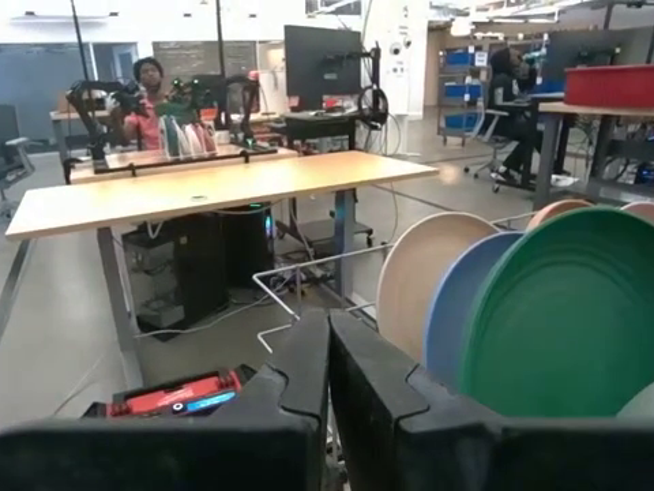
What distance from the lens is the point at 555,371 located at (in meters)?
0.325

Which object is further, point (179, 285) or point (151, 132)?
point (151, 132)

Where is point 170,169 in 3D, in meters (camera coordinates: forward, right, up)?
(2.201, -0.802, 0.388)

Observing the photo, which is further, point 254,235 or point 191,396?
point 254,235

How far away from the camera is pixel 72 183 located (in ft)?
6.429

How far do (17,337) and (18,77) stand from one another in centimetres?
304.5

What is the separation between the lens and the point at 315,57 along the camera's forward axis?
2.793 m

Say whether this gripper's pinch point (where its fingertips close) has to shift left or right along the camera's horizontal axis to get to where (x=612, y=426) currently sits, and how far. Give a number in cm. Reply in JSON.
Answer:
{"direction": "right", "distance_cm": 2.3}

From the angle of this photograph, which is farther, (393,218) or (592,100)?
(393,218)

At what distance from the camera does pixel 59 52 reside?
395.5cm

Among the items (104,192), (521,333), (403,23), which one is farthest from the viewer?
(403,23)

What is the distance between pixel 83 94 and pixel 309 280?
5.467ft

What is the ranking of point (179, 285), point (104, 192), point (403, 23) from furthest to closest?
1. point (403, 23)
2. point (179, 285)
3. point (104, 192)

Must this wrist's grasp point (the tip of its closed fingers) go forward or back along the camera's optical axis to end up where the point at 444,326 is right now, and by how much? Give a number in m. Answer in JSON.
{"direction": "forward", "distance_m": 0.263}

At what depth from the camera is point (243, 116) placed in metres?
2.803

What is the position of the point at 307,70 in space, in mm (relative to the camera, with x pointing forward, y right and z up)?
(2796, -132, 1107)

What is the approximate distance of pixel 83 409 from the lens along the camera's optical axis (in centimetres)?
168.1

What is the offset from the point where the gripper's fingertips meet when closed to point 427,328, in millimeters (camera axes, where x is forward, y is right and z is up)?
(248, 78, -45)

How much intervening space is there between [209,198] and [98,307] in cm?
129.0

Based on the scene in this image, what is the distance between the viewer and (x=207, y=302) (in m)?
2.306

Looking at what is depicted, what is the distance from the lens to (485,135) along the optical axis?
15.841ft

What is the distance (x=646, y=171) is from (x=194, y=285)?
3.628 metres

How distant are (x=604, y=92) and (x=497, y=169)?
229.8 centimetres

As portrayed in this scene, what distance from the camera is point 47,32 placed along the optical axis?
3870 millimetres

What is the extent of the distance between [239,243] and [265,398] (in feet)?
8.065

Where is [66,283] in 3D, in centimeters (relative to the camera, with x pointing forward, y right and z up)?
(275.8, -172.5, -24.7)

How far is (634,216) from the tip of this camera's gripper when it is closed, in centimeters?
29.9
